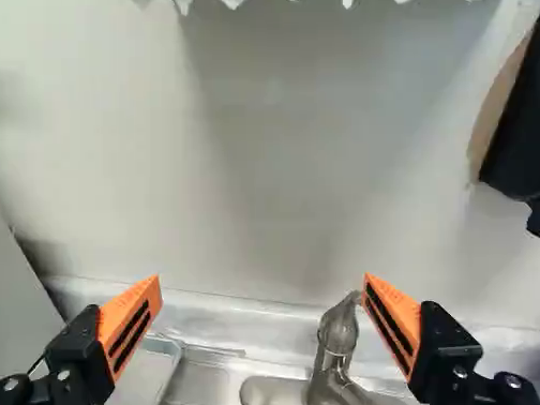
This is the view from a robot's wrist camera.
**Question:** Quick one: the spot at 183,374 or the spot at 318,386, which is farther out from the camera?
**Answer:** The spot at 183,374.

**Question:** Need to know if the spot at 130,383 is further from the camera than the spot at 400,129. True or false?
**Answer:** True.

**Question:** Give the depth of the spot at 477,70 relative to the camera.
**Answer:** 10.6 inches.

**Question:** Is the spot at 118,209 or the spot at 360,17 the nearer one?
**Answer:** The spot at 360,17.

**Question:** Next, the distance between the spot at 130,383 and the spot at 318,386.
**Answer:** 12.2 inches.

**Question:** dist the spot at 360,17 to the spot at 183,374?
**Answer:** 21.5 inches.

